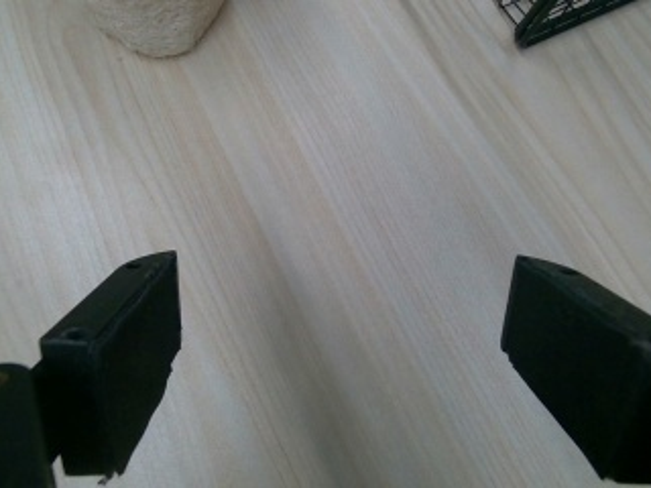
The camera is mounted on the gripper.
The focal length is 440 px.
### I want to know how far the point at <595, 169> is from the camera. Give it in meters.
approximately 0.185 m

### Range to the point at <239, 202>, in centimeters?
approximately 16.9 cm

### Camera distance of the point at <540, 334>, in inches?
approximately 3.5 in

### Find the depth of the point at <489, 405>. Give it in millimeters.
approximately 162 mm

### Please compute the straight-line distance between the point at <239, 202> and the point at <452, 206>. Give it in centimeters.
approximately 8.3 cm

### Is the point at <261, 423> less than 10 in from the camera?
yes

